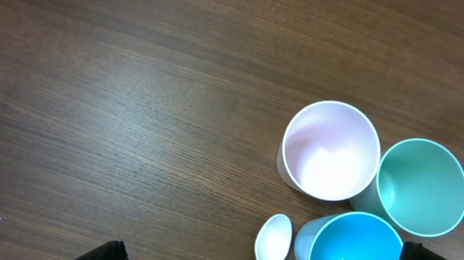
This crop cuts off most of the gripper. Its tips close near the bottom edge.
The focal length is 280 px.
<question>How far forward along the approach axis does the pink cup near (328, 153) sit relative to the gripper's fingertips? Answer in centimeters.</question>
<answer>about 18.9 centimeters</answer>
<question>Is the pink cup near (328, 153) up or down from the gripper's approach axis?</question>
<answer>down</answer>
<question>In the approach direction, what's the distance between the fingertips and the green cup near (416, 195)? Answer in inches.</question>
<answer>about 5.9 inches</answer>
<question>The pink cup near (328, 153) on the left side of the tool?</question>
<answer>no</answer>
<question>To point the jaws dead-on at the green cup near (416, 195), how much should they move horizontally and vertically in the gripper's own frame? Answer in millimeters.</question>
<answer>right by 143 millimeters, down by 78 millimeters</answer>
